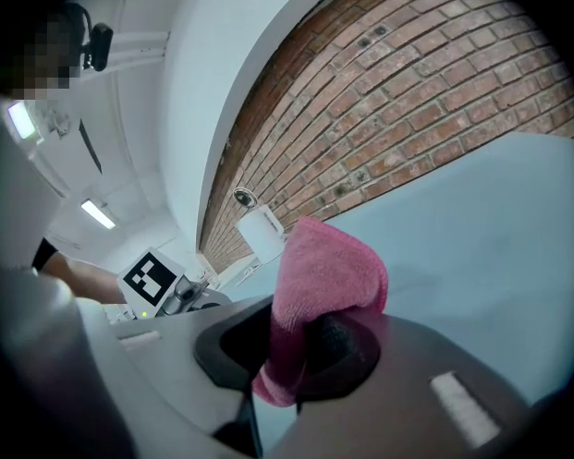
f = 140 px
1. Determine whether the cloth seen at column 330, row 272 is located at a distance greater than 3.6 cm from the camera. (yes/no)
yes
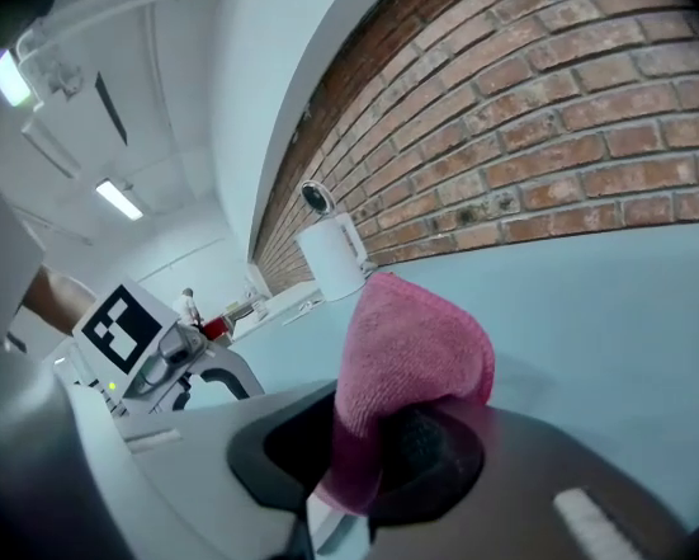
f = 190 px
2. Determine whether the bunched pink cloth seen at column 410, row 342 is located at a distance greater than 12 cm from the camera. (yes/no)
no
